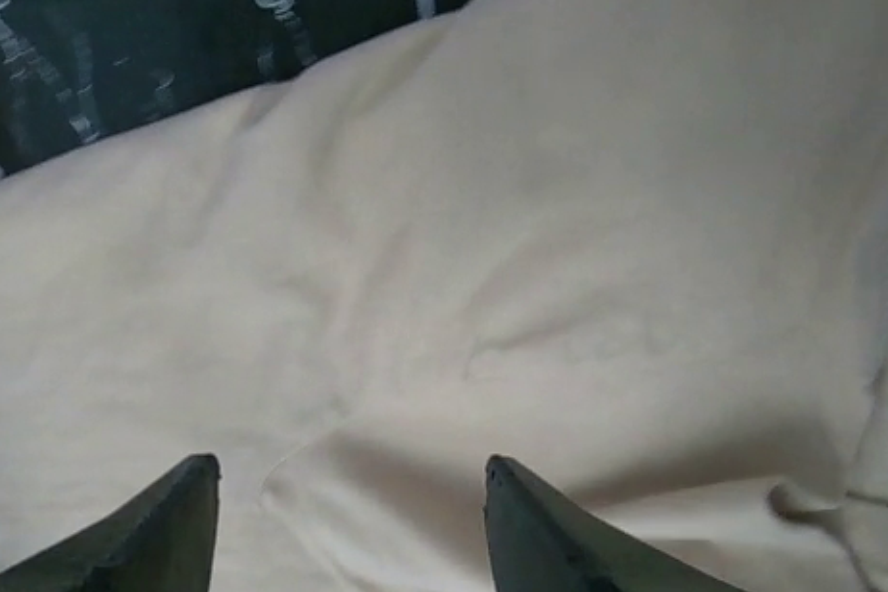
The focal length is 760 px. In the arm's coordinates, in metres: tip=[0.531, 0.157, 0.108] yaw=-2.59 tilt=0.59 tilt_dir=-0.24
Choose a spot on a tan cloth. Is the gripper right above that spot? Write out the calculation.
Tan cloth: pixel (592, 225)
Where the gripper would land: (482, 312)
Error right in the picture ≈ 0.028 m
Error up in the picture ≈ 0.030 m
Picture right, in the arm's axes = (cos(yaw), sin(yaw)) = (cos(-2.59), sin(-2.59)) = (-0.852, -0.524)
Picture up, in the arm's axes = (-sin(yaw), cos(yaw)) = (0.524, -0.852)
Move = error right × picture right + error up × picture up = 0.028 × (-0.852, -0.524) + 0.030 × (0.524, -0.852) = (-0.008, -0.040) m
New position = tip + move = (0.531, 0.157) + (-0.008, -0.040) = (0.523, 0.117) m
Length of the move = √((-0.008)² + (-0.040)²) = 0.041 m
Lined up (within 0.02 m)? 0.041 ≥ 0.02, so no
